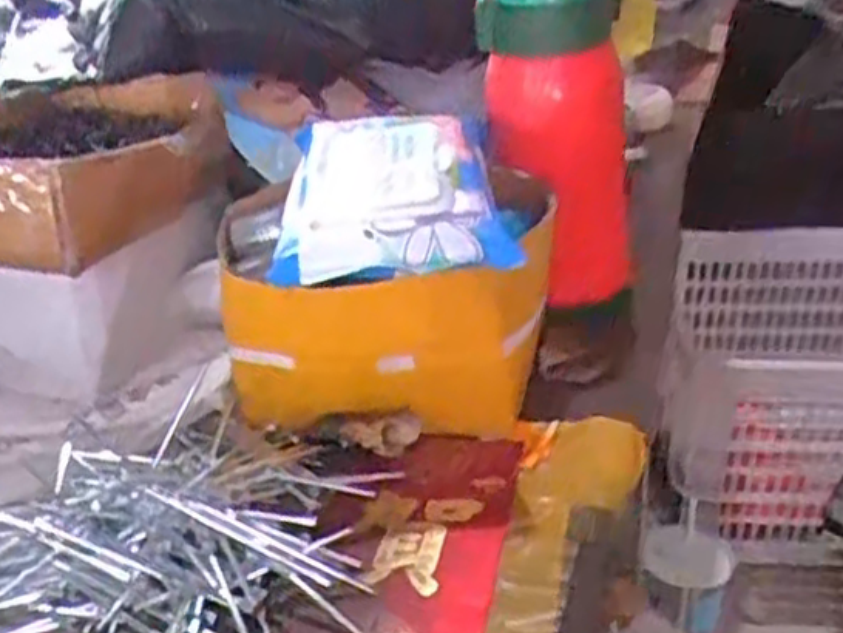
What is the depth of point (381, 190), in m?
0.484
